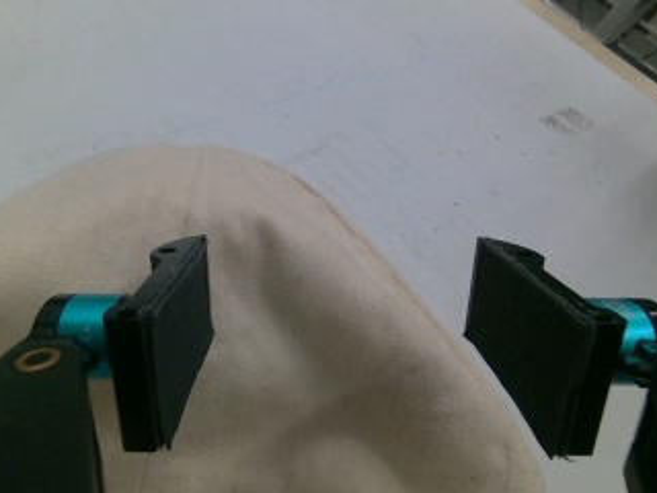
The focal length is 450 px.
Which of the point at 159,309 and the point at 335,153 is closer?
the point at 159,309

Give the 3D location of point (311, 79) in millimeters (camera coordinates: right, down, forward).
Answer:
(-11, -100, 265)

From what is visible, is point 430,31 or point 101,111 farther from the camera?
point 430,31

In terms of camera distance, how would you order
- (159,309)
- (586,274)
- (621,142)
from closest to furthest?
(159,309) → (586,274) → (621,142)

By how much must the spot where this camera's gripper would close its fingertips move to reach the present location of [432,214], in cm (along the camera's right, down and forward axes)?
(5.0, -2.4, 11.7)

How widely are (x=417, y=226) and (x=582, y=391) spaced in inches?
5.96

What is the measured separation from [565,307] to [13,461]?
81mm

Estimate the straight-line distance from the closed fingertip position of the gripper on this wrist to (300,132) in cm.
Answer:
13.9

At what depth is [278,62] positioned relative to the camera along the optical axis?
0.868ft

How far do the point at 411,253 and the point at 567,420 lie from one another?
13.6cm

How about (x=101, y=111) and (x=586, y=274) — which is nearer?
(x=101, y=111)

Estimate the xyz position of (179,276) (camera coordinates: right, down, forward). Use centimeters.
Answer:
(-2.8, 0.6, 8.2)

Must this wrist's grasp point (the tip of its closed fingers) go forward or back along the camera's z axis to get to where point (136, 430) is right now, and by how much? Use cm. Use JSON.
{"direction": "back", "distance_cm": 4.4}

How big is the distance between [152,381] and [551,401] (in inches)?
2.66

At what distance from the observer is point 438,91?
0.996 feet

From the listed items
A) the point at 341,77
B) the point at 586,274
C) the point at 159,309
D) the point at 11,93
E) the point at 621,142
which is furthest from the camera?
the point at 621,142

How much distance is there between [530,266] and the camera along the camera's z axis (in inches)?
3.59

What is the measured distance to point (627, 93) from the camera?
1.332 feet

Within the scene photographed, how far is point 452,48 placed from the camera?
1.145 ft

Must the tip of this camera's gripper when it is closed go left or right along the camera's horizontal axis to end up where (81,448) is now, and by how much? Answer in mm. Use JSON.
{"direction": "left", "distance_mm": 28}

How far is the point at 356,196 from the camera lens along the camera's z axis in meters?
0.220

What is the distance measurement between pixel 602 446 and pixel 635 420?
0.025m

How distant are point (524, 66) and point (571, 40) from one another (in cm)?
11.7

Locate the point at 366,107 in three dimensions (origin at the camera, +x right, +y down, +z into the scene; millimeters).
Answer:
(22, -82, 266)

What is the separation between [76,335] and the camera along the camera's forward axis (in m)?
0.071

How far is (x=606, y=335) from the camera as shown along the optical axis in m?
0.071

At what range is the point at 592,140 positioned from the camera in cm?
33.4
